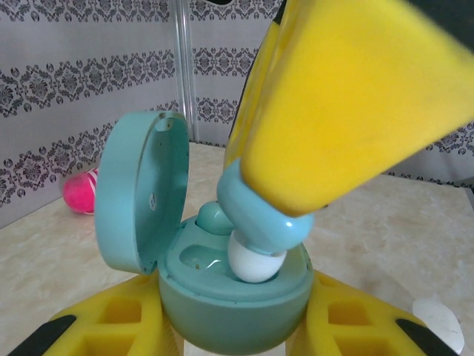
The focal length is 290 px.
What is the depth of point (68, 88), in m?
0.541
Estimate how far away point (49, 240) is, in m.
0.447
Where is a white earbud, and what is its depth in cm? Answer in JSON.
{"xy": [254, 267], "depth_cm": 6.0}
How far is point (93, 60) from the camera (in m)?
0.578
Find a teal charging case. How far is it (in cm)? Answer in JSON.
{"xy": [227, 315], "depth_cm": 5.9}
